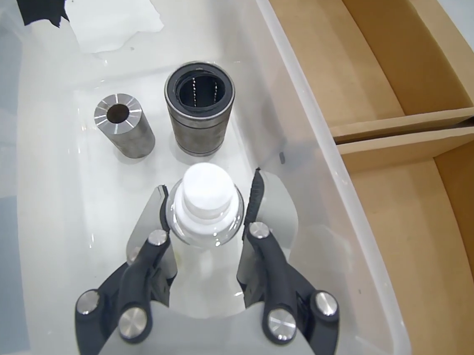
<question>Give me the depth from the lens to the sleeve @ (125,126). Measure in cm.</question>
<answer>15.5</answer>
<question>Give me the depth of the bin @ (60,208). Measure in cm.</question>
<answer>18.4</answer>
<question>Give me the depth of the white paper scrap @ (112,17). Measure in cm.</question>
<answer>16.1</answer>
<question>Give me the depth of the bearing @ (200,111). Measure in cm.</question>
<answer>13.9</answer>
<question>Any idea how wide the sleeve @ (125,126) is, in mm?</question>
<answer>36</answer>
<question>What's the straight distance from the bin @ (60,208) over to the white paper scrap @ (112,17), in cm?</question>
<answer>17.8</answer>
